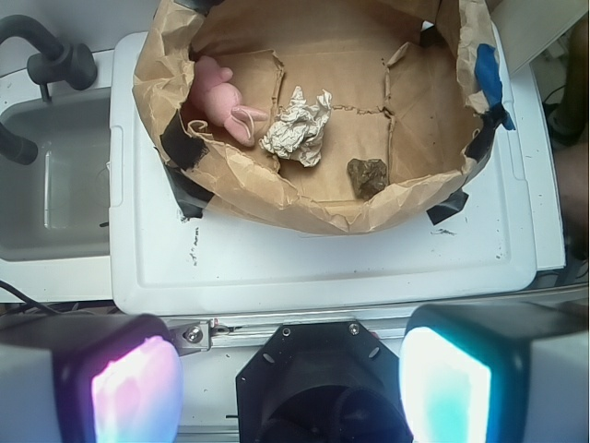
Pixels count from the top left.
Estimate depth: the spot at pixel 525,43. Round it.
about 0.25 m
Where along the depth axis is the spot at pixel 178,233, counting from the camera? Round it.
about 0.29 m
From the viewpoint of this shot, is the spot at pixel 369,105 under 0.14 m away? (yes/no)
no
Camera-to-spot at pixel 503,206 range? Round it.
about 0.28 m
